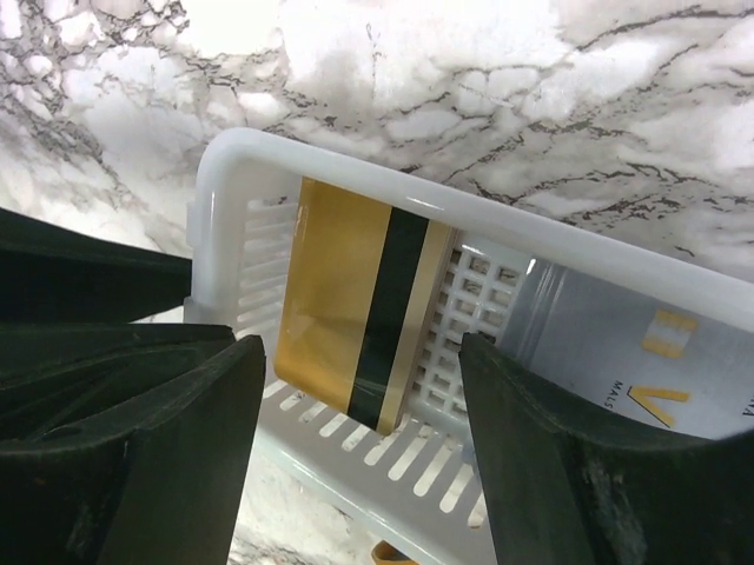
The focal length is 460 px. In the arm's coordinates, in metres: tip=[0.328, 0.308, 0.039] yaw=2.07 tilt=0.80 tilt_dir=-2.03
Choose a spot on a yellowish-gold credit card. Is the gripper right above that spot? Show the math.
Yellowish-gold credit card: pixel (368, 267)
Where the gripper would land: (375, 337)
Offset right in the image: about -0.002 m
Offset up in the image: about 0.024 m
Image right, in the arm's axes = (cos(yaw), sin(yaw)) = (cos(2.07), sin(2.07)) = (-0.479, 0.878)
Image up, in the arm's axes = (-sin(yaw), cos(yaw)) = (-0.878, -0.479)
Move = offset right * image right + offset up * image up = -0.002 * (-0.479, 0.878) + 0.024 * (-0.878, -0.479) = (-0.020, -0.013) m
Target = tip + move = (0.328, 0.308) + (-0.020, -0.013) = (0.308, 0.295) m
Length of the move = sqrt((-0.020)^2 + (-0.013)^2) = 0.024 m
Lined up (within 0.02 m)? 0.024 >= 0.02, so no
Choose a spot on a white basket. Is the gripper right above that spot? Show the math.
White basket: pixel (242, 212)
Where the gripper would land: (375, 337)
Offset right in the image: about -0.035 m
Offset up in the image: about 0.042 m
Image right, in the arm's axes = (cos(yaw), sin(yaw)) = (cos(2.07), sin(2.07)) = (-0.479, 0.878)
Image up, in the arm's axes = (-sin(yaw), cos(yaw)) = (-0.878, -0.479)
Move = offset right * image right + offset up * image up = -0.035 * (-0.479, 0.878) + 0.042 * (-0.878, -0.479) = (-0.020, -0.051) m
Target = tip + move = (0.328, 0.308) + (-0.020, -0.051) = (0.308, 0.257) m
Length of the move = sqrt((-0.020)^2 + (-0.051)^2) = 0.055 m
Lined up (within 0.02 m)? 0.055 >= 0.02, so no
